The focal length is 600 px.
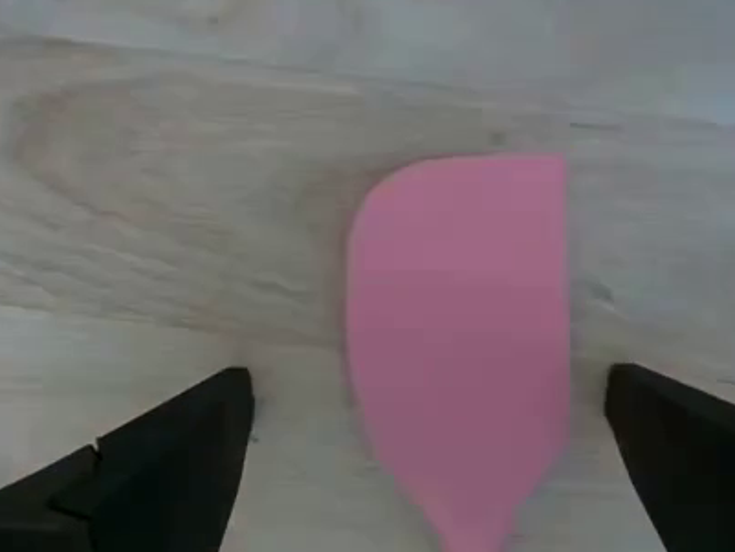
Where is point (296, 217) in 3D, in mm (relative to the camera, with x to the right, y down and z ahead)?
(-10, -9, 87)

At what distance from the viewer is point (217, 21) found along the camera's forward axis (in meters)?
0.082

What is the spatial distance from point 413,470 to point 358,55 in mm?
64

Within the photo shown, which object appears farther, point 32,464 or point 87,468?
point 32,464

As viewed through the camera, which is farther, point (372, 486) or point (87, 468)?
point (372, 486)

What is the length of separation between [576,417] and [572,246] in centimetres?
2.7

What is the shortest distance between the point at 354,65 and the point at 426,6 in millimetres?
13

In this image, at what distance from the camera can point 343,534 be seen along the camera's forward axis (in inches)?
3.77

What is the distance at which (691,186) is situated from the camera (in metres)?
0.086

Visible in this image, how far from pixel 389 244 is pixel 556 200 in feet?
0.085

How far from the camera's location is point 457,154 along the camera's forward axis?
0.281 feet

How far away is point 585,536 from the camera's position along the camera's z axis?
96 mm

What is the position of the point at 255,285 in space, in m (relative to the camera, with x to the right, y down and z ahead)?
(-0.017, 0.001, 0.088)

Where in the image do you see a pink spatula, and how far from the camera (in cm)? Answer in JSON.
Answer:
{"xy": [457, 343], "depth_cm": 9.2}

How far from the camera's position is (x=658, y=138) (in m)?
0.085

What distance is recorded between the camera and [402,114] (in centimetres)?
8.4

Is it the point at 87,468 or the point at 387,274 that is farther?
the point at 387,274

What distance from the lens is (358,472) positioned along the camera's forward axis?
0.308 feet
